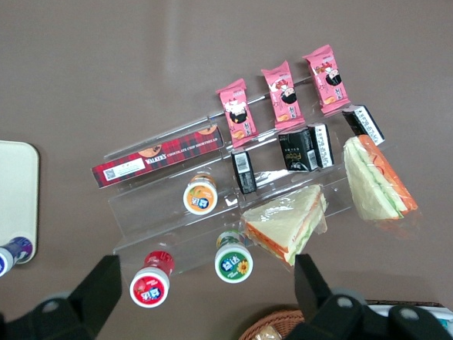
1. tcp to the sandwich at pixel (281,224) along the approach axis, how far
Roughly 26.6 cm.
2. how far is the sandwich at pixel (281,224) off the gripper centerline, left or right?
Maybe 8.4 cm right.
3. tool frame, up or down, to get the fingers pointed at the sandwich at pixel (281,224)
The gripper should go down.
